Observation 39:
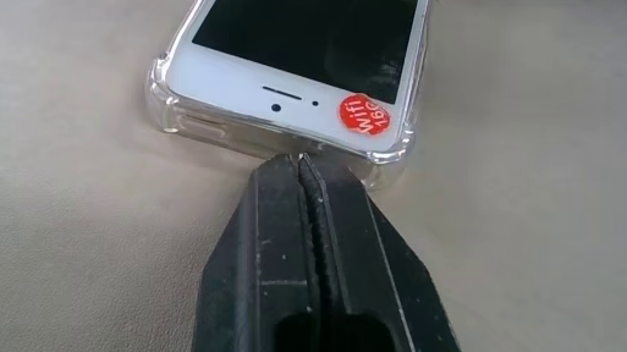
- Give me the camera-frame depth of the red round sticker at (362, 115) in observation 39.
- Around 106 mm
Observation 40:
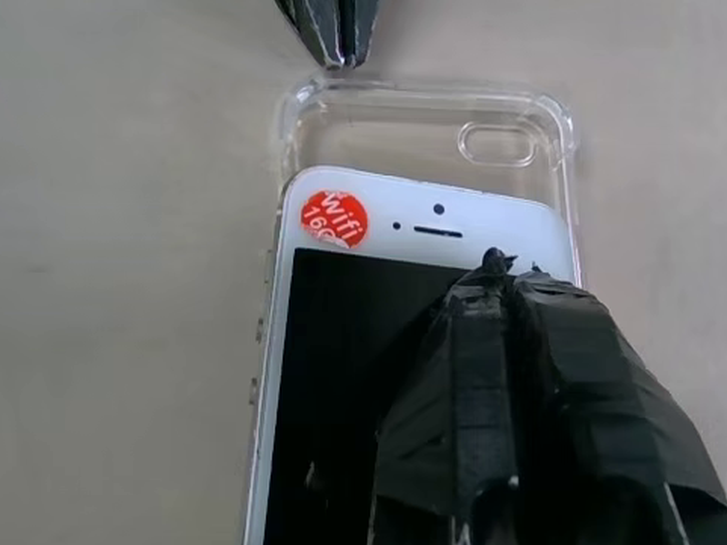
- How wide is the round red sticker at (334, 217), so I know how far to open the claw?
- Around 11 mm
